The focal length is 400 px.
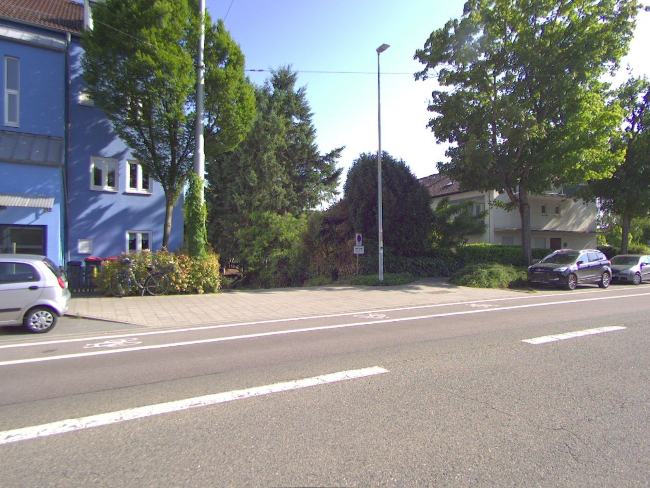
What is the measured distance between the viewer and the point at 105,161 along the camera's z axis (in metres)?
18.1

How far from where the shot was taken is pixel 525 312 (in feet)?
30.3

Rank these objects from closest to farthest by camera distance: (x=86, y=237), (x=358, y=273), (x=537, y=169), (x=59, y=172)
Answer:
1. (x=59, y=172)
2. (x=86, y=237)
3. (x=358, y=273)
4. (x=537, y=169)

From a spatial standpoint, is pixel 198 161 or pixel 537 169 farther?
pixel 537 169

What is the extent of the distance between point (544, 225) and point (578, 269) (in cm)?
1879

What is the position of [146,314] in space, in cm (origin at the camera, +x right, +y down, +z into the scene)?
(-431, 164, 955)

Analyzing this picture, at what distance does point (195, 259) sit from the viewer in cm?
1330

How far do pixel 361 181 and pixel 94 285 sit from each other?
41.9 ft

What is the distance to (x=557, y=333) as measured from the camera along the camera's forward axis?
6763mm

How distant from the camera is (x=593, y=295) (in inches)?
526

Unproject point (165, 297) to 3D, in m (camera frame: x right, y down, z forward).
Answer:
(-4.72, 1.54, 11.75)

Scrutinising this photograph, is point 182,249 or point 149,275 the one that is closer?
point 149,275

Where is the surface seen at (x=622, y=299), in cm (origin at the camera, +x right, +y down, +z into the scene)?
(862, 155, 1178)

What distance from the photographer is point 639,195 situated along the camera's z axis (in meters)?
24.2

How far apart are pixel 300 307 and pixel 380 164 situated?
12.3m

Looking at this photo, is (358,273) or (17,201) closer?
(17,201)

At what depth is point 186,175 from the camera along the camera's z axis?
13530 mm

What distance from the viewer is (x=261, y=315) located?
9.98 metres

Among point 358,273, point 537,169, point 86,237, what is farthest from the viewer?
point 537,169

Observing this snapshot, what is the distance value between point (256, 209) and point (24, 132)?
17.2 metres

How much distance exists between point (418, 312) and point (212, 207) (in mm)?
28759

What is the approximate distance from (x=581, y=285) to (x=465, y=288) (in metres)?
6.04

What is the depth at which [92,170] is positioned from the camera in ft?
59.9
